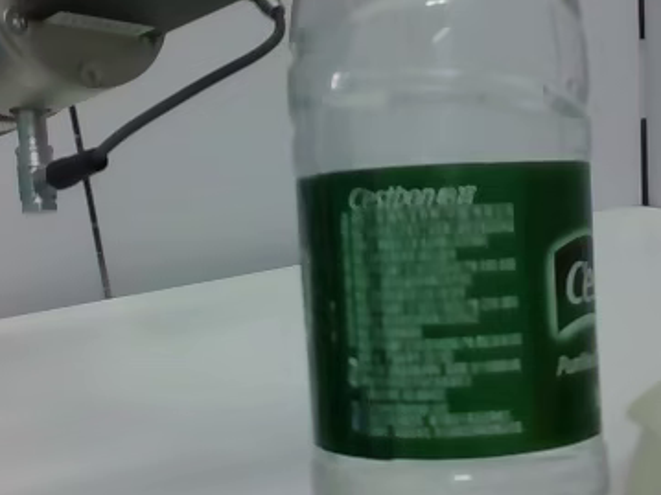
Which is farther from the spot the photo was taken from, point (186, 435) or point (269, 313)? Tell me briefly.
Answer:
Probably point (269, 313).
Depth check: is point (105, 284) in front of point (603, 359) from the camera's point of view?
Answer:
No.
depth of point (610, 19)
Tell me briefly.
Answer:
Around 78.6 centimeters.
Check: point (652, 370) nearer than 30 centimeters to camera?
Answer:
No.
